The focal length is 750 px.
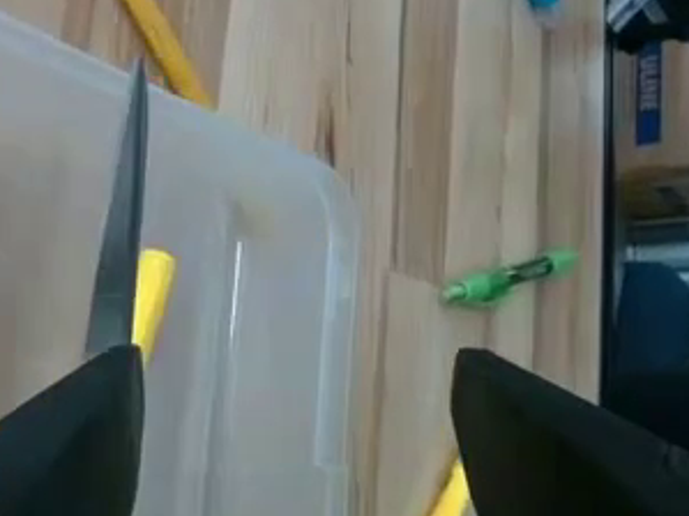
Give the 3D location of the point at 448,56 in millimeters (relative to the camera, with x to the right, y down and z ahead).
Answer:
(42, -83, 317)

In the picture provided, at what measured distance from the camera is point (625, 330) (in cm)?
198.8

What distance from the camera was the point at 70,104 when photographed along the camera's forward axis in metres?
0.152

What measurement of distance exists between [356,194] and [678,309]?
6.489 feet

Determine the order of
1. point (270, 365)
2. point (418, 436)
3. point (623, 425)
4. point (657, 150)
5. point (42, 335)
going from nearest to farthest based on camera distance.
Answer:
point (623, 425)
point (42, 335)
point (270, 365)
point (418, 436)
point (657, 150)

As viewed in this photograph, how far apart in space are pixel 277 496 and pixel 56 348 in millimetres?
72

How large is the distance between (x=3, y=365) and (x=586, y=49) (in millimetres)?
400

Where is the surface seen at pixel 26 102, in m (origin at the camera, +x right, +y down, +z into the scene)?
(-0.068, -0.034, 0.153)

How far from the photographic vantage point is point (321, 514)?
182 mm

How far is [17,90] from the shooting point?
146mm

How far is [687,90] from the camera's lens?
3.098 m

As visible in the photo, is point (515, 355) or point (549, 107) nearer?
point (515, 355)

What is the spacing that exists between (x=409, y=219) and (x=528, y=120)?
0.430 ft

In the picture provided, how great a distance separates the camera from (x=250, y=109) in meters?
0.216

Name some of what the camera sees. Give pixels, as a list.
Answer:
- thin black pen (116, 231)

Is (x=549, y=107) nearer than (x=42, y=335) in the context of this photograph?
No

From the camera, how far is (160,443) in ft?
0.599

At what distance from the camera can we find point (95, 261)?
16.8 cm
